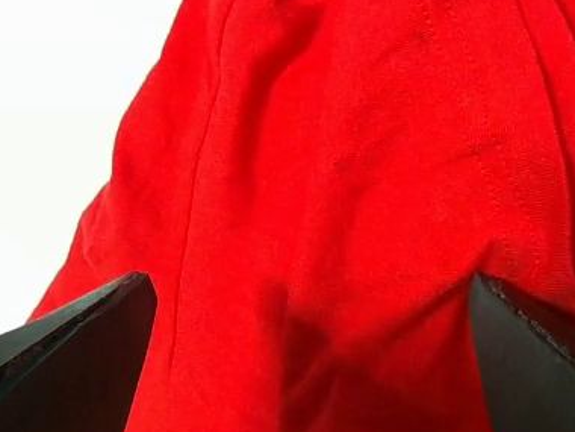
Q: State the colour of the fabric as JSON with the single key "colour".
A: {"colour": "red"}
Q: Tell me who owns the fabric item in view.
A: Can't tell from the photo.
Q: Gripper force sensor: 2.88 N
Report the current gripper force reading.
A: The gripper force sensor reads 2.88 N.
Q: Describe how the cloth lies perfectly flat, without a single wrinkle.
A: The cloth isn't perfectly flat; it has visible folds and creases.
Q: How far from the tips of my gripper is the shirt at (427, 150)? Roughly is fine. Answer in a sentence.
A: Distance is 46 millimetres.
